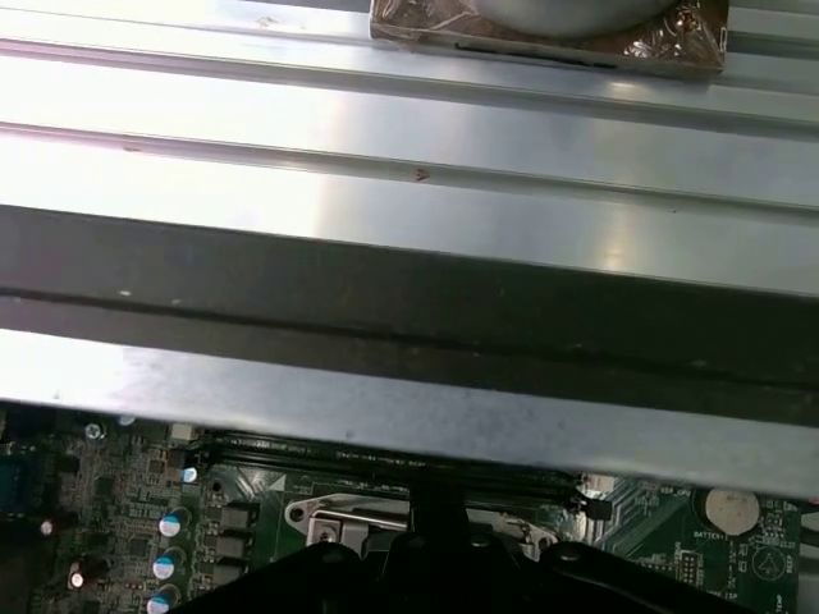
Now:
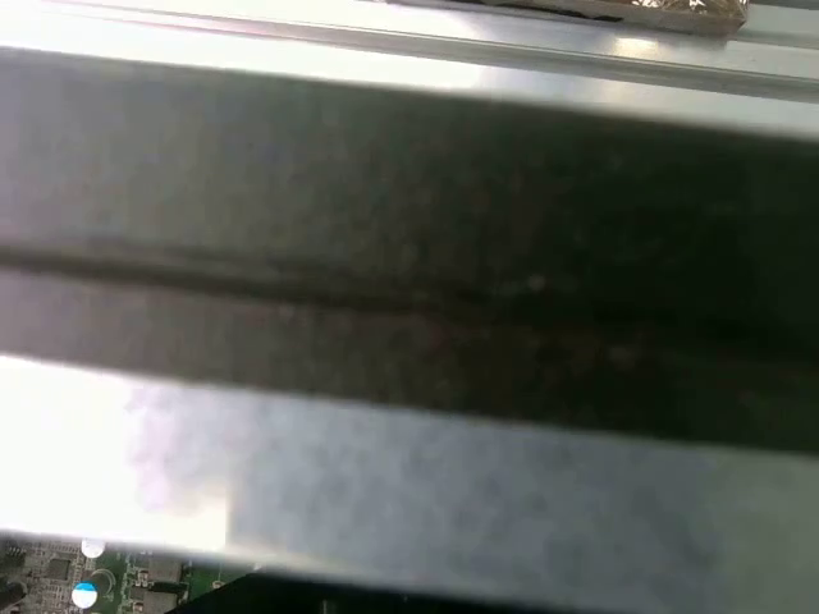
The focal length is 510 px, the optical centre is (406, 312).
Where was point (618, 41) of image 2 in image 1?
[613, 85]
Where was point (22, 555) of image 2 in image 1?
[106, 536]
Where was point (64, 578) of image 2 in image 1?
[142, 555]
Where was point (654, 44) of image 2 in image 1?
[645, 87]
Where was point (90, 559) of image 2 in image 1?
[165, 537]
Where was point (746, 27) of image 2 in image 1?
[726, 73]
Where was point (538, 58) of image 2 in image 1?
[542, 100]
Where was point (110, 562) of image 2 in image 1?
[180, 541]
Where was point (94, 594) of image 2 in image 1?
[171, 567]
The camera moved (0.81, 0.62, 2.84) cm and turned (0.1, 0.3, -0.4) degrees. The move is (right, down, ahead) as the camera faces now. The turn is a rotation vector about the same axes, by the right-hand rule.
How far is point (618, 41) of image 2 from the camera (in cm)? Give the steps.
Match in image 1: (613, 85)
Lens distortion: small
Corrected for the turn = (613, 85) rotated by (-0.1, -0.3, 0.4) degrees = (611, 88)
Parallax in y = 88 - 41 = 47 px
Pixels from centre = 88 - 312 = -224 px
Depth = (focal length × move down - pixels from centre × move ahead) / parallax = (510 × 0.62 - (-224) × 2.84) / 47 = (316.2 - (-636.16)) / 47 = 952.36 / 47 = 20.3 cm
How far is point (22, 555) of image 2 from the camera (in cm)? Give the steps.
Match in image 1: (106, 536)
Lens distortion: small
Corrected for the turn = (106, 536) rotated by (-0.1, -0.3, 0.4) degrees = (101, 536)
Parallax in x = 101 - 22 = 79 px
Pixels from centre = 101 - 406 = -305 px
Depth = (focal length × move right - pixels from centre × move ahead) / parallax = (510 × 0.81 - (-305) × 2.84) / 79 = (413.1 - (-866.2)) / 79 = 1279.3 / 79 = 16.2 cm
